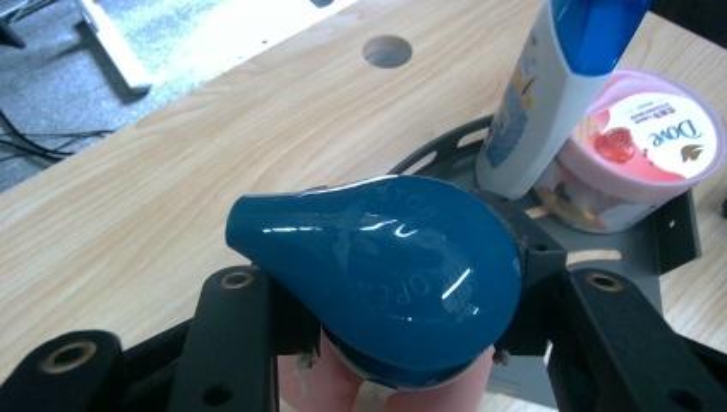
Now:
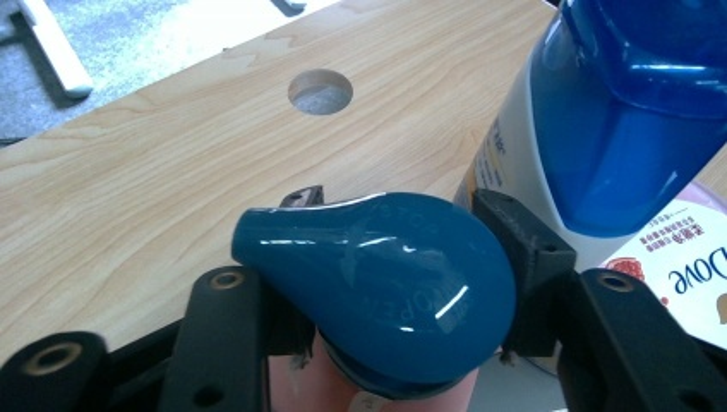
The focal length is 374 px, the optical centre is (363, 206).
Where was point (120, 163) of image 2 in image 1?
[250, 108]
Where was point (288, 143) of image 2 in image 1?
[368, 88]
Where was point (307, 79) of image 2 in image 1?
[375, 44]
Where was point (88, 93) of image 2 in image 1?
[148, 89]
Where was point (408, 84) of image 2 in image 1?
[455, 42]
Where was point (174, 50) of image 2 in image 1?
[218, 46]
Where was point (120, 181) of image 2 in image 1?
[252, 119]
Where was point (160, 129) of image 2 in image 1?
[273, 84]
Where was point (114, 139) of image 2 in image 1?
[241, 93]
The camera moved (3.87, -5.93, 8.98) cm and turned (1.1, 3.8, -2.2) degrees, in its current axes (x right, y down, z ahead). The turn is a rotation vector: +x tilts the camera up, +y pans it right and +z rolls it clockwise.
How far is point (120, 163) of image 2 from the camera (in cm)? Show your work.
Same point in image 1: (250, 108)
Lens distortion: small
Without the rotation = (250, 108) rotated by (-1.1, -3.8, 2.2) degrees = (227, 109)
Disparity in x = 227 − 120 = 107 px
Pixels from centre = 227 − 363 = -136 px
Depth = (focal length × move right − pixels from centre × move ahead) ÷ disparity = (374 × 3.87 − (-136) × 8.98) ÷ 107 = (1447.38 − (-1221.28)) ÷ 107 = 2668.66 ÷ 107 = 24.9 cm
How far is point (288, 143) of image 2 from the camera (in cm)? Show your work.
Same point in image 1: (368, 88)
Lens distortion: small
Without the rotation = (368, 88) rotated by (-1.1, -3.8, 2.2) degrees = (348, 96)
Disparity in x = 348 − 288 = 60 px
Pixels from centre = 348 − 363 = -15 px
Depth = (focal length × move right − pixels from centre × move ahead) ÷ disparity = (374 × 3.87 − (-15) × 8.98) ÷ 60 = (1447.38 − (-134.7)) ÷ 60 = 1582.08 ÷ 60 = 26.4 cm
